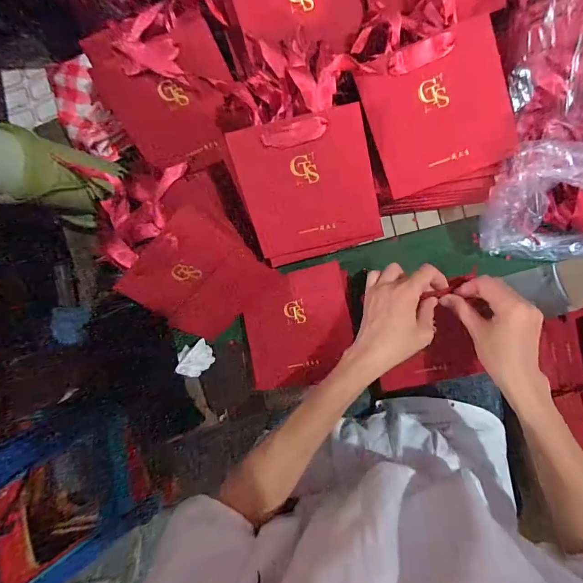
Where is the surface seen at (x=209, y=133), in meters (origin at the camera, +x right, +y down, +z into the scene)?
(-0.095, -0.193, 0.441)

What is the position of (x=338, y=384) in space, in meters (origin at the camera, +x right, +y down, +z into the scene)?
(0.051, 0.091, 0.361)

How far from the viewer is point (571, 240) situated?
0.38 m

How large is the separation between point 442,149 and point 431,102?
49mm

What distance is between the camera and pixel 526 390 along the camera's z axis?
0.34 meters

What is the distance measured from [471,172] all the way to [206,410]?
0.46m

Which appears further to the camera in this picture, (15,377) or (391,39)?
(15,377)

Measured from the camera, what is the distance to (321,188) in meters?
0.38

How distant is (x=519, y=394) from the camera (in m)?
0.34

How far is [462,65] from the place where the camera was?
31.7 cm

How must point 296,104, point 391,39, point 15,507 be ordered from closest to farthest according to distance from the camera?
point 391,39 < point 296,104 < point 15,507

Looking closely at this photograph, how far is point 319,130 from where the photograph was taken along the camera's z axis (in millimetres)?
353

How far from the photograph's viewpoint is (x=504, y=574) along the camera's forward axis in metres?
0.27

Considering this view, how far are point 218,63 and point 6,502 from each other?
711 mm

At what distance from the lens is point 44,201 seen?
0.44m

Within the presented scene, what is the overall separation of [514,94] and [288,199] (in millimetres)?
264

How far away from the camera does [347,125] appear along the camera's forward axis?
35.1 centimetres

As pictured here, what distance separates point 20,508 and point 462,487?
702 millimetres

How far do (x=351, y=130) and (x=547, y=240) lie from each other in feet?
0.90

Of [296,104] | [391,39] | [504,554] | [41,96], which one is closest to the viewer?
[504,554]

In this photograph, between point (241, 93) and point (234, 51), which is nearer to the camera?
point (241, 93)

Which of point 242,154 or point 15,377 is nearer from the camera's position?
point 242,154

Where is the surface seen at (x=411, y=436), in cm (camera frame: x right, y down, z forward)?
(17.0, 19.9, 48.8)
